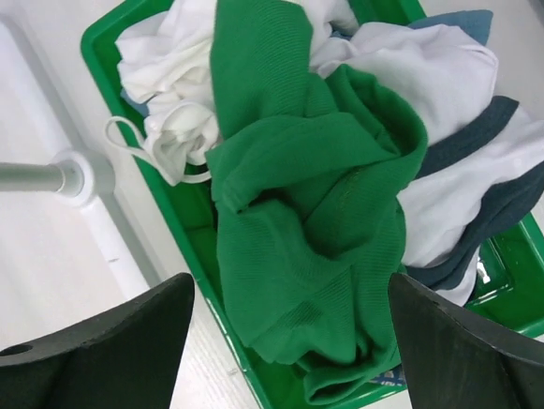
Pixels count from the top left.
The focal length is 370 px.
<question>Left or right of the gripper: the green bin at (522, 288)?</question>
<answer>right</answer>
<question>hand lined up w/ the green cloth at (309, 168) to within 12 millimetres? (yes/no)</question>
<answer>no</answer>
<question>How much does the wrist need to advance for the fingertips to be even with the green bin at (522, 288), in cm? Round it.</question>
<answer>7 centimetres</answer>
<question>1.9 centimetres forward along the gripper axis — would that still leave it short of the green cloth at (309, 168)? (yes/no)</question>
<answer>yes</answer>
